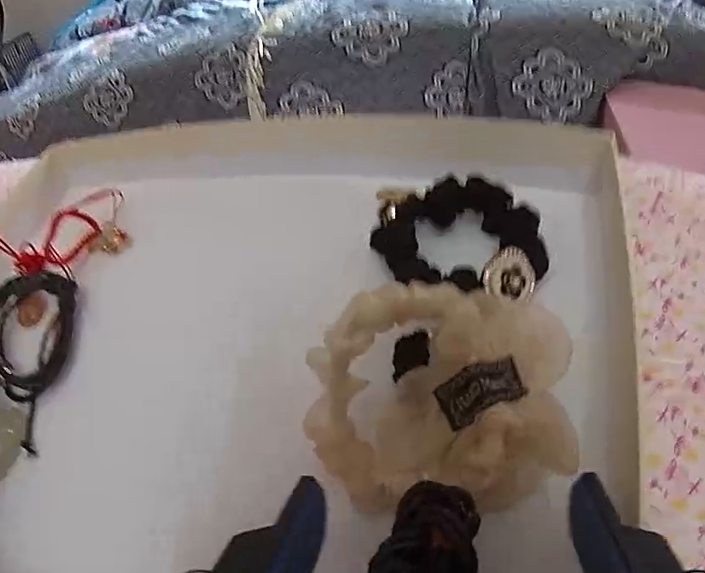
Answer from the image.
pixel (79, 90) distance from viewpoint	61cm
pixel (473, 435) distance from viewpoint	14cm
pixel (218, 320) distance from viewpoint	21cm
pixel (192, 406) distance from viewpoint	18cm
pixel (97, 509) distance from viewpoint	16cm
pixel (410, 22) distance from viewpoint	51cm
